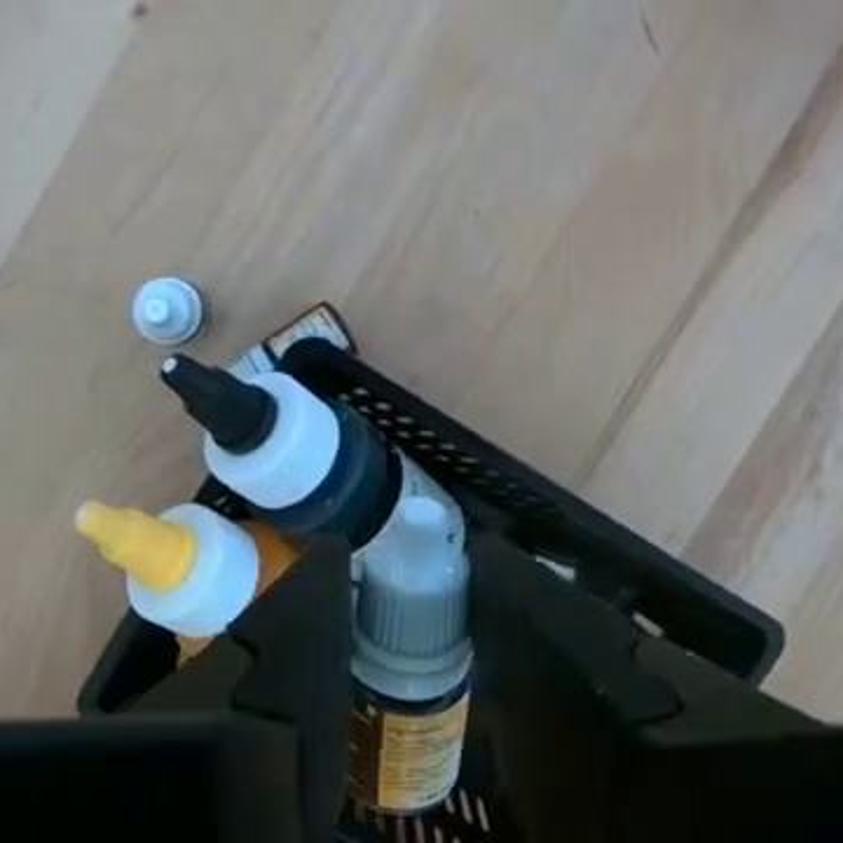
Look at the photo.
1. With respect to the gripper, is the bottles near (249, 469) located on the left or on the right?
(A) left
(B) right
A
2. depth from camera for the grey-capped dropper bottle near (406, 645)
(A) 53.6 centimeters
(B) 9.3 centimeters
(C) 16.7 centimeters
(D) 29.9 centimeters
B
3. How far ahead of the fingertips is the bottles near (249, 469), measured along the gripper's pointing direction?
(A) 2.2 centimeters
(B) 3.9 centimeters
(C) 7.0 centimeters
B
